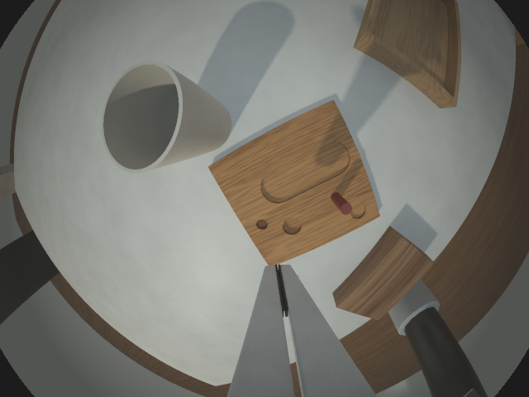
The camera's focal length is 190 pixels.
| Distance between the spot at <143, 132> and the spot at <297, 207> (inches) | 5.6 |
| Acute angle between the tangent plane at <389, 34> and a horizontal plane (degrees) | 0 |
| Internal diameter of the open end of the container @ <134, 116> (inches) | 2.1 |
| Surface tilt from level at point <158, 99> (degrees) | 88 |
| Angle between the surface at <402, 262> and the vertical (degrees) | 90 |
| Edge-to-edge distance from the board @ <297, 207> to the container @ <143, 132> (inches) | 0.4 |
